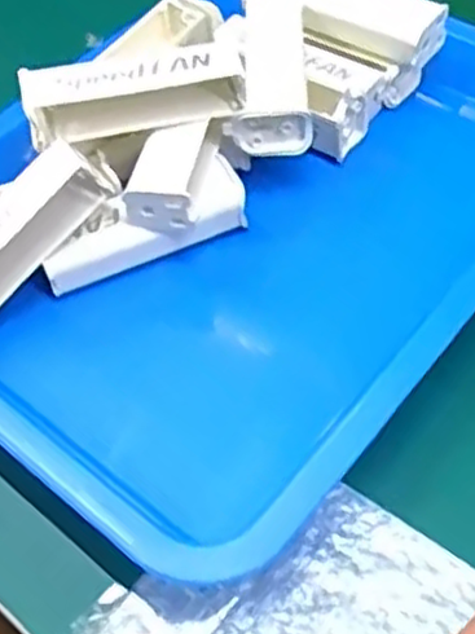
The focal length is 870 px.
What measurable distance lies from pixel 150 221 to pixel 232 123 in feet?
0.208

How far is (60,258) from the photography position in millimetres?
407

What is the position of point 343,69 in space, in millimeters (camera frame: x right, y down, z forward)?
(59, -137, 470)

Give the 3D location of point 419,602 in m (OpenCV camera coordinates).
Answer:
(0.066, 0.102, 0.323)

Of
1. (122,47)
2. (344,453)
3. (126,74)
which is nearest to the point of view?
(344,453)

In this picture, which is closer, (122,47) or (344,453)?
(344,453)

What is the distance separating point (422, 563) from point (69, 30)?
1.975ft

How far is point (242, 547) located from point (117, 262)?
159 mm

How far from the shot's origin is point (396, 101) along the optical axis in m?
0.484

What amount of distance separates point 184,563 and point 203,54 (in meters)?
0.230

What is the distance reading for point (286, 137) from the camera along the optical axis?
0.418 metres

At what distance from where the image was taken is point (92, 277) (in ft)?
1.350

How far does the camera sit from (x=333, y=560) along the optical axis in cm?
33.2

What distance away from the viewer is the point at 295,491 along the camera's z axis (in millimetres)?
316

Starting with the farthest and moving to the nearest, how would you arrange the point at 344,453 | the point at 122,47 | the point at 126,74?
the point at 122,47, the point at 126,74, the point at 344,453

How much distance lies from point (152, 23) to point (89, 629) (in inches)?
11.63

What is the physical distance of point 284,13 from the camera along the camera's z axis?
18.22 inches

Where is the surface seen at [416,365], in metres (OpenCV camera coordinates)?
(0.070, 0.019, 0.346)

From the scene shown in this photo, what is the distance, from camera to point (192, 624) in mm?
325

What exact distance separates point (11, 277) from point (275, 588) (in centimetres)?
17.6

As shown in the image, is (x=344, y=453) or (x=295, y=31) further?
(x=295, y=31)

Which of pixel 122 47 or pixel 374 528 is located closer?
pixel 374 528

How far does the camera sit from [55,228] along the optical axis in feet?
1.280
